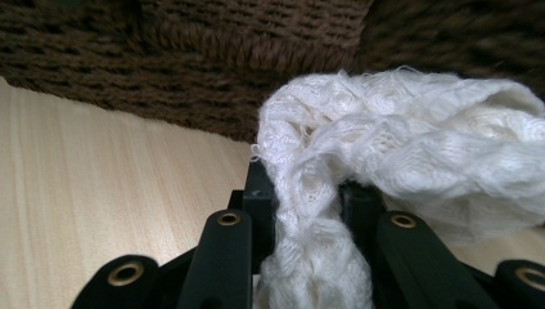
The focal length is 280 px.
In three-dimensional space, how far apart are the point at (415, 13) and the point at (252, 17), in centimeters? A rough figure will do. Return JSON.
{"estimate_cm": 5}
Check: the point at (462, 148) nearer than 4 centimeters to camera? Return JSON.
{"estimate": false}
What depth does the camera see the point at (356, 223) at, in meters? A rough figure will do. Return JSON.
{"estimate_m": 0.07}
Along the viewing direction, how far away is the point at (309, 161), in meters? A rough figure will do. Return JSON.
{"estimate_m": 0.08}
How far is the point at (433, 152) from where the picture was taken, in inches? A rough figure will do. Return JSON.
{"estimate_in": 3}
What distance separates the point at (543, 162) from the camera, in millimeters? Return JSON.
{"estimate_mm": 62}
